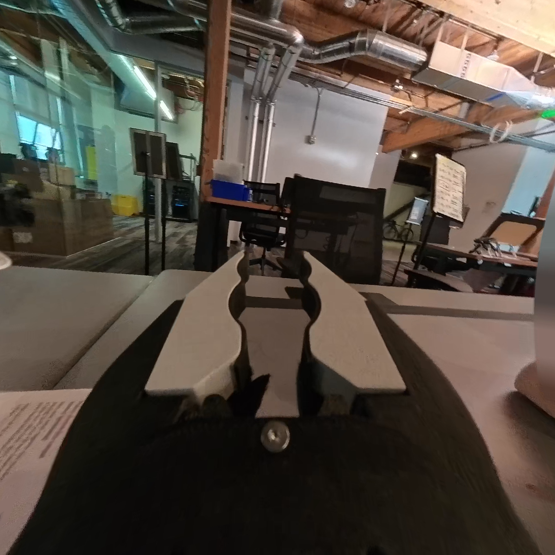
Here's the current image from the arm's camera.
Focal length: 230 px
What's the as-the-crow-flies distance from the point at 73,29 to the point at 515,66, in feet? Answer in a sentence. As the crow flies, the point at 73,29 to the point at 515,66 is 19.7 ft.
Range to the point at 515,66, in feet? Answer in a sentence. Along the camera's viewing axis, the point at 515,66 is 12.0 ft out.
Estimate the camera's range to the point at 271,17. Answer in feet. Answer in a sentence. The camera sees the point at 271,17 at a depth of 7.7 ft.
How far away does the point at 4,27 sit from the point where this was shot, in feet? Answer in a sentence. Looking through the camera, the point at 4,27 is about 10.2 ft away.
From this vantage point, how far off is the point at 122,161, in feet? Answer in a sentence. The depth of the point at 122,161 is 13.3 ft.
Relative to the point at 73,29, how far back does the point at 4,125 sit, in feet? Answer in a sentence. Along the optical axis, the point at 4,125 is offset behind the point at 73,29 by 3.2 ft.
How far is the point at 329,56 to the point at 122,161, in feet? Answer in a sentence. Going straight from the point at 329,56 to the point at 122,161 covers 11.9 ft.
